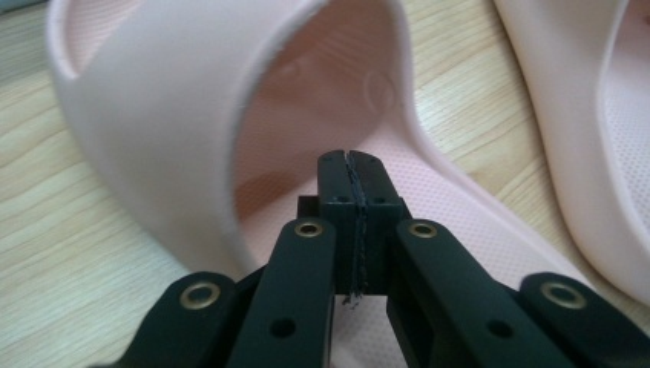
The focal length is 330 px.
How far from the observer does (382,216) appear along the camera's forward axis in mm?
85

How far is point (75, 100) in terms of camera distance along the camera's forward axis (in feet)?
0.358

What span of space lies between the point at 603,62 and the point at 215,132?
17.1 centimetres

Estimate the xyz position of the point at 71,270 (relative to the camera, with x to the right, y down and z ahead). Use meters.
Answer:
(-0.095, 0.032, 0.124)

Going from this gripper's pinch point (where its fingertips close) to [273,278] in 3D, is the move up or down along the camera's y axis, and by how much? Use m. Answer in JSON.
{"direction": "down", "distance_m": 0.022}

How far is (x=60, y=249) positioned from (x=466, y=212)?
0.162 meters

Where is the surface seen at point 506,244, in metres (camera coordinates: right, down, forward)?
(0.068, 0.023, 0.125)

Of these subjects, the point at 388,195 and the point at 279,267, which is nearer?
the point at 279,267

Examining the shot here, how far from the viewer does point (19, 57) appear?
0.521 ft

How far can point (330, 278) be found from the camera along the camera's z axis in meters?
0.062

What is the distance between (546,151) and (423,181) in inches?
2.85

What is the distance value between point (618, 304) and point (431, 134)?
4.31 inches

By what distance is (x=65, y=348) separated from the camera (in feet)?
0.373

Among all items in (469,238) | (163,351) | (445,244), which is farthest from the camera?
(469,238)

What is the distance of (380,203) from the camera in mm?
85

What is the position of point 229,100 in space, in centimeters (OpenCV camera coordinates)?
(-2.3, -2.0, 8.0)

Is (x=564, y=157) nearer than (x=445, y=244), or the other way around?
(x=445, y=244)

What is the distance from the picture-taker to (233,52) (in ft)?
0.260

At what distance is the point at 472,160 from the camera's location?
0.165m

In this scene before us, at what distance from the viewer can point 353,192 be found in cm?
9.1

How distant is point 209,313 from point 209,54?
61 millimetres

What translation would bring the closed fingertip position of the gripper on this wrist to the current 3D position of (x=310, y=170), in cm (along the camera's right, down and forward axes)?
(-1.1, -0.1, 4.5)

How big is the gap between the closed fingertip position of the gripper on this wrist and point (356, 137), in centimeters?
5.3

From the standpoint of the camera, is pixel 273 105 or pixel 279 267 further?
pixel 273 105

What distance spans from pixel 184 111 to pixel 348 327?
0.073 m

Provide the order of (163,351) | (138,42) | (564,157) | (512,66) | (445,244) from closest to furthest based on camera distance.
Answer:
(163,351) → (445,244) → (138,42) → (564,157) → (512,66)

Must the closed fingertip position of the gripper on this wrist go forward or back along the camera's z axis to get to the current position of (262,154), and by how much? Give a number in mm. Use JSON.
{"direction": "forward", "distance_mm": 45}
